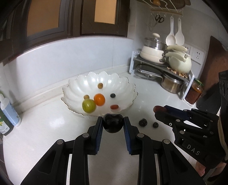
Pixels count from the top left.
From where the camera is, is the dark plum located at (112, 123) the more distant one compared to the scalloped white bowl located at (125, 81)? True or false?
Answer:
False
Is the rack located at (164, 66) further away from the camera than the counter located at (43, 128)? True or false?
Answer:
True
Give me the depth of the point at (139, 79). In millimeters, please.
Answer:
554 mm
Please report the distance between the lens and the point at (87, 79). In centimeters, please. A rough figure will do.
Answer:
40 cm
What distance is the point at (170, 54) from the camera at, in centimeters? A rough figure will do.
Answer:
36 cm
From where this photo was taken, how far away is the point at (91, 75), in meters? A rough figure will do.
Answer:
0.42 m
